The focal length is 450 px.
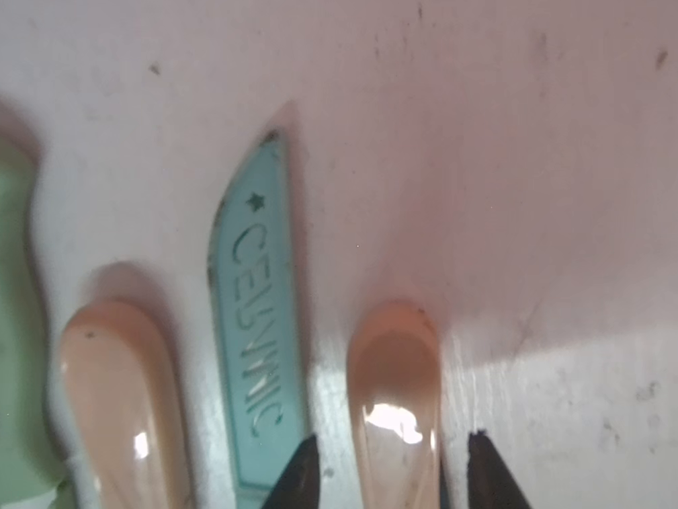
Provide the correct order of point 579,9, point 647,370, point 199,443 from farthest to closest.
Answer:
point 199,443 → point 647,370 → point 579,9

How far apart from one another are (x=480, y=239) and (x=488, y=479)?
4.6 centimetres

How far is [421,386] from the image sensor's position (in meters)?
0.101

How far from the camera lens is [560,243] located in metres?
0.100

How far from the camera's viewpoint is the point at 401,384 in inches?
3.96

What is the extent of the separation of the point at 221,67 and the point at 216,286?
4.5 cm

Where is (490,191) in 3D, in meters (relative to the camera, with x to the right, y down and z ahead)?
(0.035, -0.013, 0.099)

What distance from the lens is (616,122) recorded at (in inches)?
3.56

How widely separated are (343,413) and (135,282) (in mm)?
60

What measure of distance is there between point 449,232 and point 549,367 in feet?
0.137

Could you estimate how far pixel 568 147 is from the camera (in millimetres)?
94

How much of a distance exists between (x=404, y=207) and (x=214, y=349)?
2.31 inches

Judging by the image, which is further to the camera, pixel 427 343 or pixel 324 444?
pixel 324 444

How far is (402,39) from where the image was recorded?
0.303ft

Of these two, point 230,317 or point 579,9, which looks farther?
point 230,317

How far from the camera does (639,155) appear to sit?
92 mm

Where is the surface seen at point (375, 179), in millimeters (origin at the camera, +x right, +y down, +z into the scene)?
(9, -16, 102)

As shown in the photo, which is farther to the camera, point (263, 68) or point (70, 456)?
point (70, 456)

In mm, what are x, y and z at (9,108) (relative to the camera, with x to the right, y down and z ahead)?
(-72, -31, 110)

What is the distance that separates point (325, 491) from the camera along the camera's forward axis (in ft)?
0.424

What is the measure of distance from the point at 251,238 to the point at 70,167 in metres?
0.045

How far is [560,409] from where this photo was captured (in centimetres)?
11.3

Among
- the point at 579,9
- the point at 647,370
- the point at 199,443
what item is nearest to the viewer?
the point at 579,9
